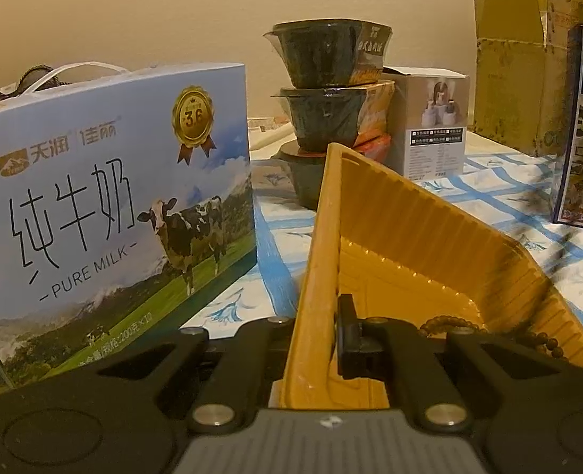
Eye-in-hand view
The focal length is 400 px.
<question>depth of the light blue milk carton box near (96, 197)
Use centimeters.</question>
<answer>approximately 22.9 centimeters</answer>
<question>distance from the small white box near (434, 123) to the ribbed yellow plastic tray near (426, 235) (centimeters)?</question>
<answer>approximately 34.6 centimeters</answer>
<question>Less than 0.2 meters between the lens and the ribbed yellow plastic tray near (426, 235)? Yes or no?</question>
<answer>no</answer>
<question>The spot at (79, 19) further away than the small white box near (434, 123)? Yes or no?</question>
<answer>yes</answer>
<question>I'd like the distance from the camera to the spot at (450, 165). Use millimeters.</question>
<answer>approximately 642 millimeters</answer>
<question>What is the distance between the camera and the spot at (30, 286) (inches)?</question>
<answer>approximately 7.7 inches</answer>
